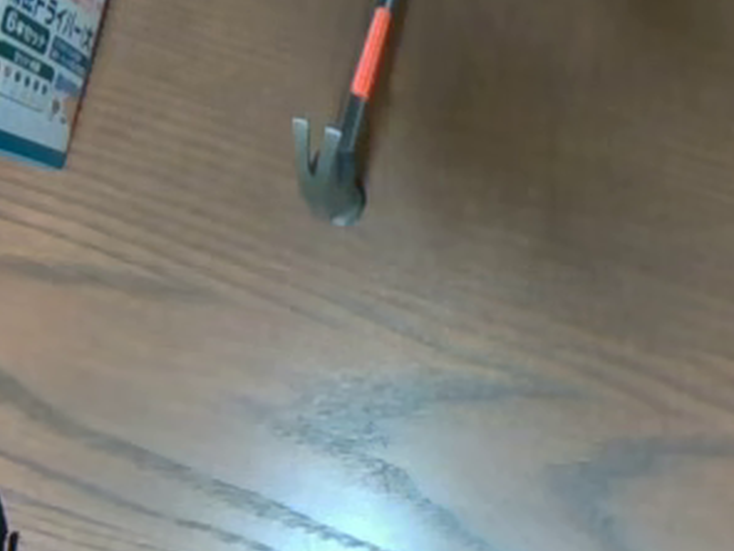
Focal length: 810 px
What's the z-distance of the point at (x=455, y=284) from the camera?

Approx. 31.1 cm.

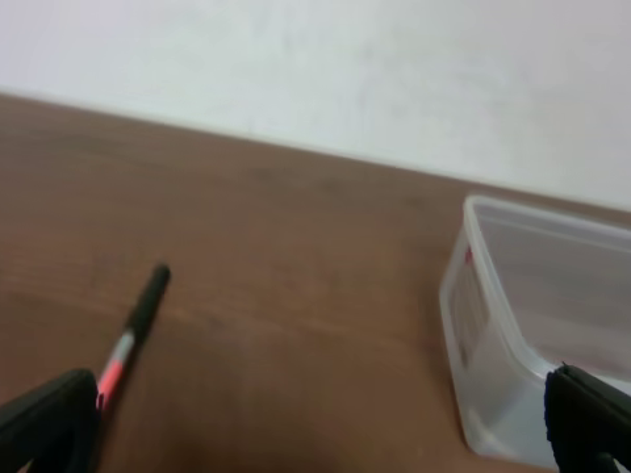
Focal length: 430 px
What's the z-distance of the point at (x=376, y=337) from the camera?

Approx. 33.8 cm.

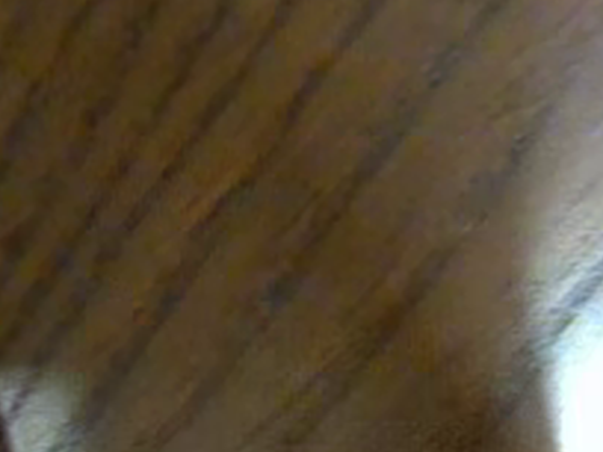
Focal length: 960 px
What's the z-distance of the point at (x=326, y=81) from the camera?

Approx. 8.1 cm.

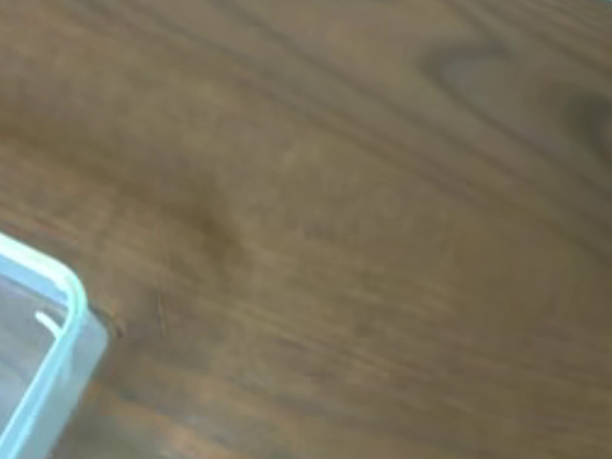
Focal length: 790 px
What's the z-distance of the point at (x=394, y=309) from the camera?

Approx. 42.4 cm.

